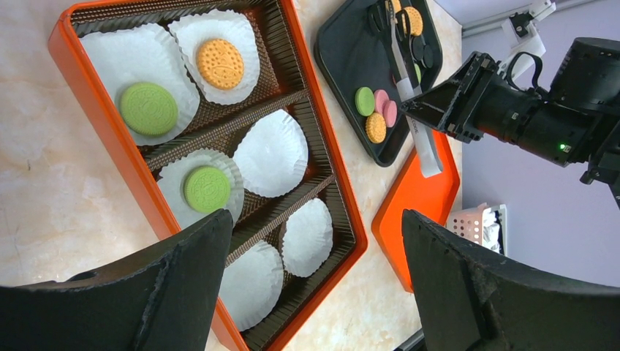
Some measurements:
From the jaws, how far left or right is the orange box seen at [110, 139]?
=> Left 0.149 meters
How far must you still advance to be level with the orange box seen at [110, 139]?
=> Approx. 0.084 meters
